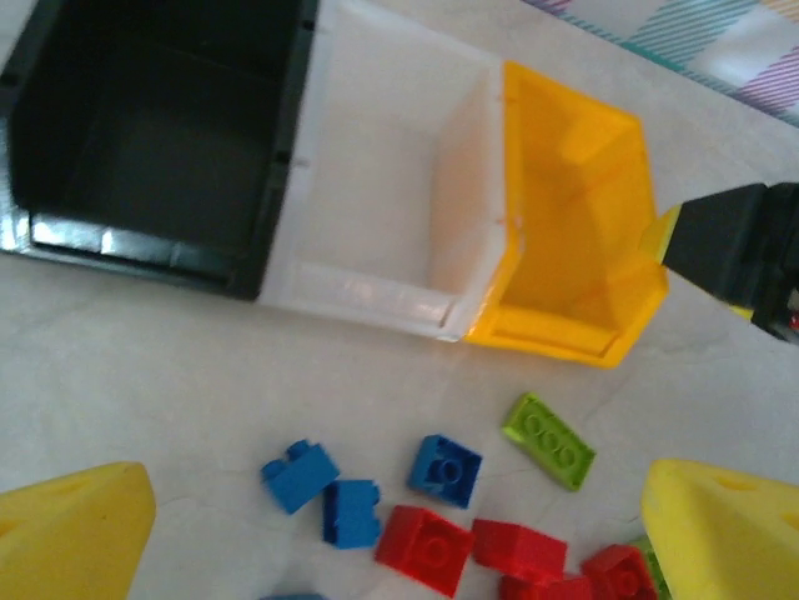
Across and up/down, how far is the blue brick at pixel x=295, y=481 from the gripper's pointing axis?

4.7cm to the left, then 10.9cm down

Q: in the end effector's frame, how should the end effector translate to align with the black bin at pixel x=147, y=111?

15.1cm to the left, then 4.6cm up

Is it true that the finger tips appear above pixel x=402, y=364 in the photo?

No

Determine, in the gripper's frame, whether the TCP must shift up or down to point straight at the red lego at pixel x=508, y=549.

Down

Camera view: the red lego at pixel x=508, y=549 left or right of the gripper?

Right

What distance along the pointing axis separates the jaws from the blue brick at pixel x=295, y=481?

~10.6cm

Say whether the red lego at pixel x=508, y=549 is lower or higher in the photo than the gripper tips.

Lower

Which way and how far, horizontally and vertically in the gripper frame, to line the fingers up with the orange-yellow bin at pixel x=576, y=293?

13.9cm to the right, then 8.5cm down

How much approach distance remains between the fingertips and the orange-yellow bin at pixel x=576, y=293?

~26.8cm

